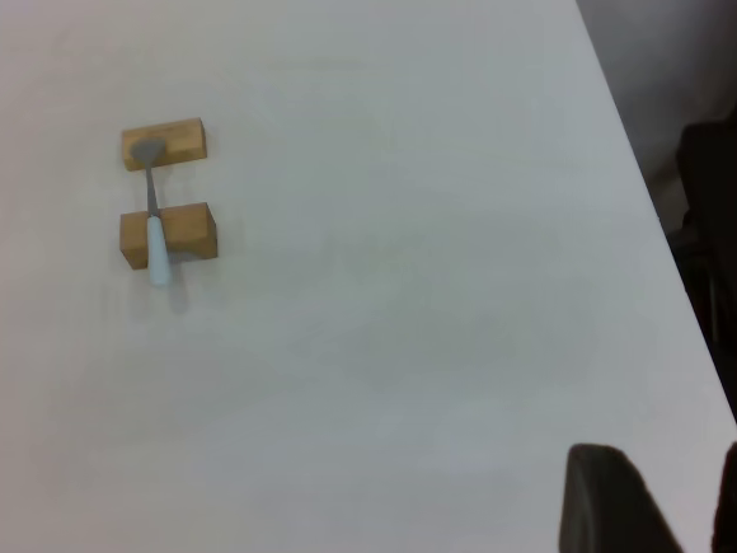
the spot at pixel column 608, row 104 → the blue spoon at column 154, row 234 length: 363 mm
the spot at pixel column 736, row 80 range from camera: 1041 mm
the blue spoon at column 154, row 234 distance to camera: 530 mm
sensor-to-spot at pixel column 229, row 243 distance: 562 mm
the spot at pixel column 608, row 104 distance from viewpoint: 618 mm
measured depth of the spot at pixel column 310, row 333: 522 mm
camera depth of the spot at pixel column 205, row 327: 527 mm
